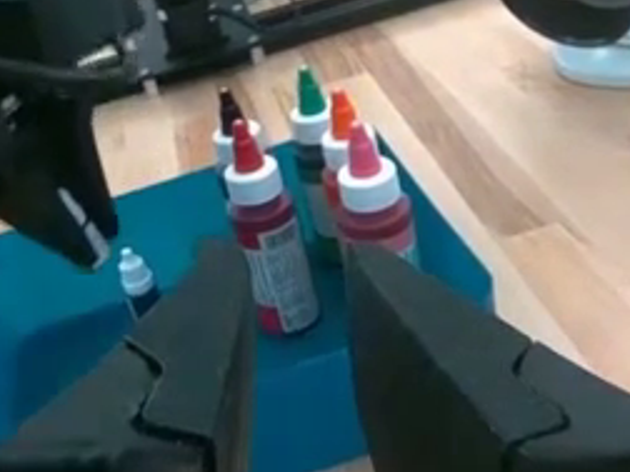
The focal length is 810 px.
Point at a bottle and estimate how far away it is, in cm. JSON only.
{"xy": [263, 223], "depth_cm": 40.2}
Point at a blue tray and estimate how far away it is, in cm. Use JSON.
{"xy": [36, 320], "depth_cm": 49.8}
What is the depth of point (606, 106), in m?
0.552
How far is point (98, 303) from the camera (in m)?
0.501
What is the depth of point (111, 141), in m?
0.725
